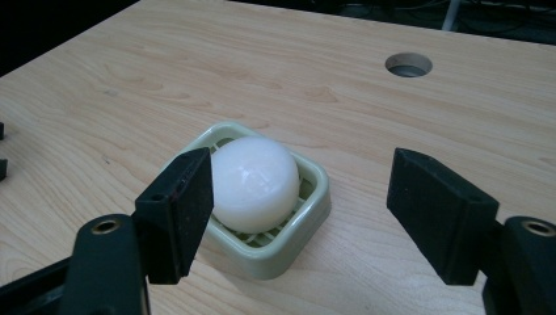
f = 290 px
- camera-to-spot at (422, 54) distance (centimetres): 33
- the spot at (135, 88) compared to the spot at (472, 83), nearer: spot at (472, 83)
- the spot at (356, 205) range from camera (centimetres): 22
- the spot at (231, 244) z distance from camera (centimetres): 18
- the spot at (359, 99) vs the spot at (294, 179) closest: spot at (294, 179)
